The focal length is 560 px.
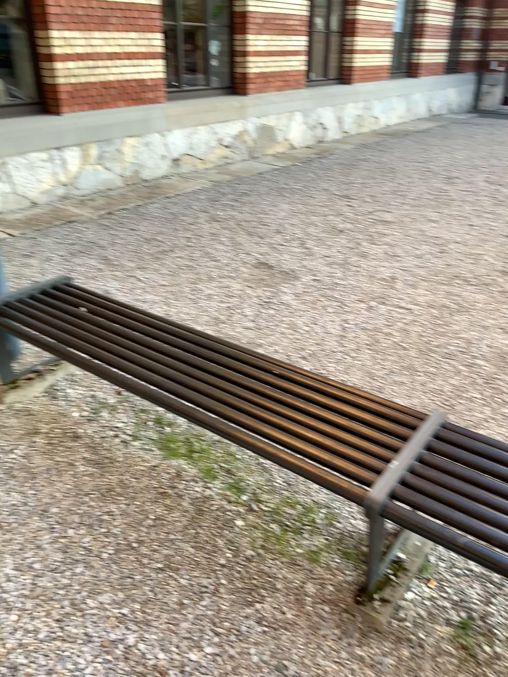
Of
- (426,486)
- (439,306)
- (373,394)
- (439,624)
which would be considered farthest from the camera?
(439,306)

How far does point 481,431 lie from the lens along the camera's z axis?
8.52 feet

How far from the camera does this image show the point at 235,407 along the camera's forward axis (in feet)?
6.24

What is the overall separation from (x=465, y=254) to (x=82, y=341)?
3627 millimetres

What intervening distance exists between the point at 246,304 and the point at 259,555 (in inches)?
85.5

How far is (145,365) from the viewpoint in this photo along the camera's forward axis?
2.16 meters

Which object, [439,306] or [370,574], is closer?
[370,574]

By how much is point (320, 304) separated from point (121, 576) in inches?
96.3

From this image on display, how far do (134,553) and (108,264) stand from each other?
2985 millimetres

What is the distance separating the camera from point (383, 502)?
154 centimetres

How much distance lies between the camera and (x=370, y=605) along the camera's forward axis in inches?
69.1

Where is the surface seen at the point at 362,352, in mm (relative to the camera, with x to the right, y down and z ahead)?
(647, 122, 3303)

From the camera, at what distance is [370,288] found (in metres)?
4.16

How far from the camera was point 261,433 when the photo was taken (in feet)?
5.86

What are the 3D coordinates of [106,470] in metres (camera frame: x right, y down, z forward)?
(-0.62, 0.58, 2.34)

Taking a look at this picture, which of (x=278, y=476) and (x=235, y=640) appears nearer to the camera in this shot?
(x=235, y=640)

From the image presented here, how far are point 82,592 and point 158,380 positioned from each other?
2.40ft

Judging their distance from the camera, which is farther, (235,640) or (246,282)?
(246,282)

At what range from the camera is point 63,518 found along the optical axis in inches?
82.5

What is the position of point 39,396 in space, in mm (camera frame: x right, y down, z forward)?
(-1073, 330, 2816)

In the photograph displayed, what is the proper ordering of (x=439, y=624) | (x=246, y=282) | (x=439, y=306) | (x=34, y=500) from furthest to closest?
(x=246, y=282) > (x=439, y=306) > (x=34, y=500) > (x=439, y=624)

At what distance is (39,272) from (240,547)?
10.3ft

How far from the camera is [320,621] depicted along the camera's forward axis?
1730mm
